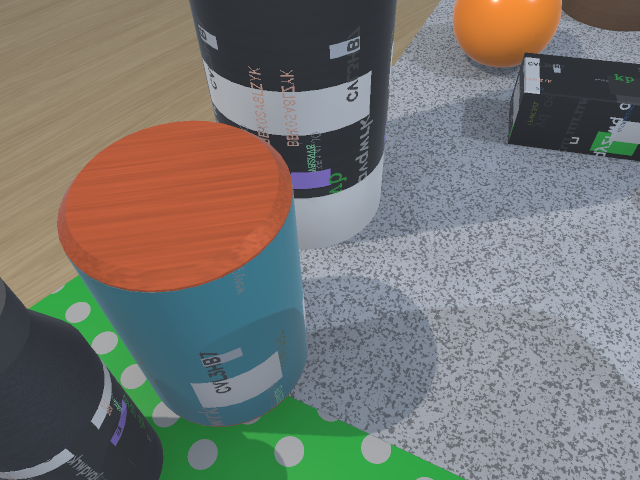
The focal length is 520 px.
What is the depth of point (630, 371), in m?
0.235
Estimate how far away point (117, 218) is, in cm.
15.5
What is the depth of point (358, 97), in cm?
22.2
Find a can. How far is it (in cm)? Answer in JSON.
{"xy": [195, 265], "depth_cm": 14.3}
